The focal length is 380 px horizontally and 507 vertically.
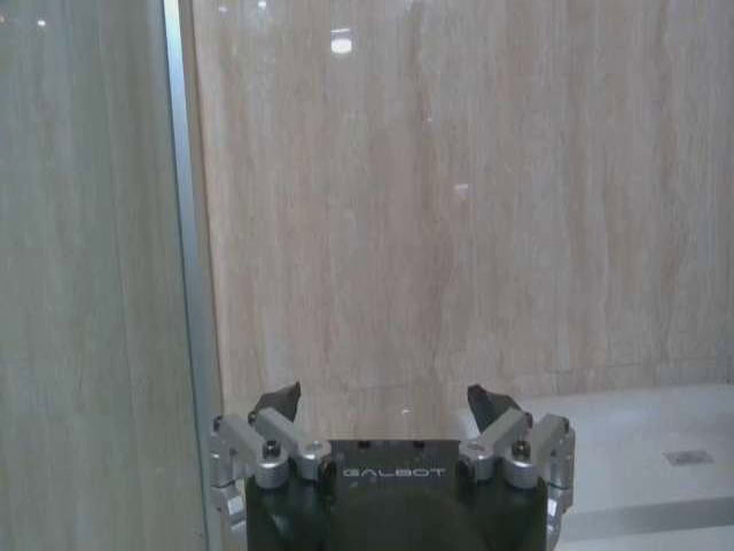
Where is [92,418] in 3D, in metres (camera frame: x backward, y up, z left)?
(-0.577, -0.160, 0.430)

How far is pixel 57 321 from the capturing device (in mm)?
574

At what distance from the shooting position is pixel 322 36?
584 millimetres

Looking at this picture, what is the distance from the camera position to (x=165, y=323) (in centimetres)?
56.6

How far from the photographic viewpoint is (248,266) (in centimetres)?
59.3

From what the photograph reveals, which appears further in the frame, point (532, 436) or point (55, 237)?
point (55, 237)

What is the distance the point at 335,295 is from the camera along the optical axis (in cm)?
59.1

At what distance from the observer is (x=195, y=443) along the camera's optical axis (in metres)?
0.557

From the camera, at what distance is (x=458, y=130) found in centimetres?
58.2

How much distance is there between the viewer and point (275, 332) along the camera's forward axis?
23.36 inches

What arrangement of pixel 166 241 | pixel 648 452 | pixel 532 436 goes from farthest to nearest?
pixel 166 241
pixel 648 452
pixel 532 436

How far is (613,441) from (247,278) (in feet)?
1.706

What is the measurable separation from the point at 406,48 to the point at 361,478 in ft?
1.834

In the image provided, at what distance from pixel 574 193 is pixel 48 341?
33.16 inches

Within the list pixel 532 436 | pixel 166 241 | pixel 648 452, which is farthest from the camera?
pixel 166 241

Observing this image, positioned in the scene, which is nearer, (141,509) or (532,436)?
(532,436)

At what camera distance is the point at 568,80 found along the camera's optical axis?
57.8 centimetres

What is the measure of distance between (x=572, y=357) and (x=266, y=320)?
49.7cm

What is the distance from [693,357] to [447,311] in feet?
1.324

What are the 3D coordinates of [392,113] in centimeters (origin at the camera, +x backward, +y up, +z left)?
(-58.3, 19.9, -3.9)

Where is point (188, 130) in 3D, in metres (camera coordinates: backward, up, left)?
(-0.546, 0.167, 0.264)

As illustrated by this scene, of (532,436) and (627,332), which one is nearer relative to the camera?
(532,436)

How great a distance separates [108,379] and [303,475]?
0.589 meters
